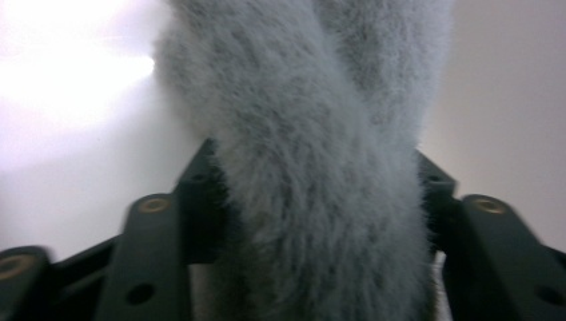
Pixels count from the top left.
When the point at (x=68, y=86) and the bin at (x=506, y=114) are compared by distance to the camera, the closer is the point at (x=68, y=86).
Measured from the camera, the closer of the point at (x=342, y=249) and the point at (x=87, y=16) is the point at (x=342, y=249).
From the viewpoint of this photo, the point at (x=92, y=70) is 11.4 centimeters away.
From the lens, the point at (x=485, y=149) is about 19.9 centimeters away.
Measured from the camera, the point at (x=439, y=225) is 7.9 centimeters away.
